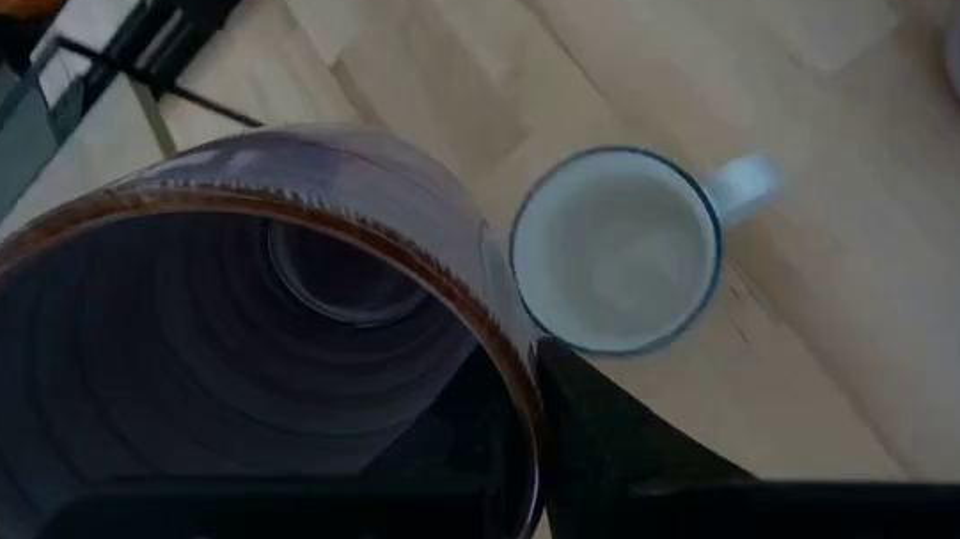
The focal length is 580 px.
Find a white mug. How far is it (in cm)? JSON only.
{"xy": [643, 266], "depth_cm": 32.8}
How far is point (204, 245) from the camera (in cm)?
13.1
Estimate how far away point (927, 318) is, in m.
0.27
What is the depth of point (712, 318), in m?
0.31
